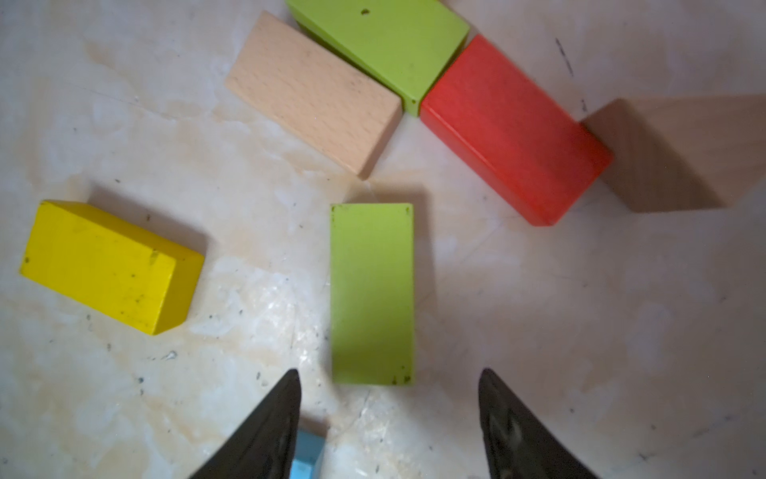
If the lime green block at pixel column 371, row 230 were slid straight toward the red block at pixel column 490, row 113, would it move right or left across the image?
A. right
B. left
A.

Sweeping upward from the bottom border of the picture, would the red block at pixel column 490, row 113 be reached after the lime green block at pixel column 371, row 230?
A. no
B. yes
B.

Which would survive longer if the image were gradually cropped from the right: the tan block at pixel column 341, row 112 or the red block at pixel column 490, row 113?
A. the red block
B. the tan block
B.

